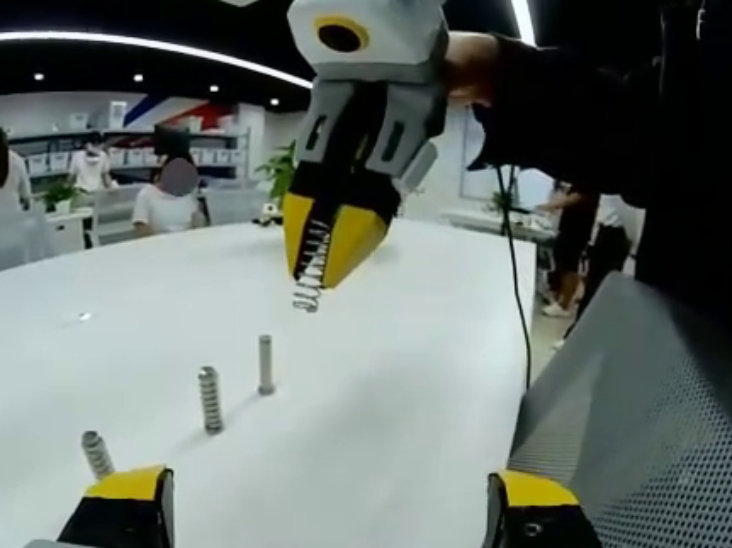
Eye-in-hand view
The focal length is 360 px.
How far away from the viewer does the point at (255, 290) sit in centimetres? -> 62.0 cm.
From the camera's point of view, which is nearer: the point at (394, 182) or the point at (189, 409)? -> The point at (394, 182).
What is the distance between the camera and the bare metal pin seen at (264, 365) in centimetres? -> 31.3 cm.
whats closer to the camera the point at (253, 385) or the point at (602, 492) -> The point at (602, 492).
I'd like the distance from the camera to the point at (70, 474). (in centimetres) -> 16.6 cm.
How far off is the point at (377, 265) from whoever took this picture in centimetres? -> 87.5 cm.
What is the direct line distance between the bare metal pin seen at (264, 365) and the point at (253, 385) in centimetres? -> 3.5 cm.
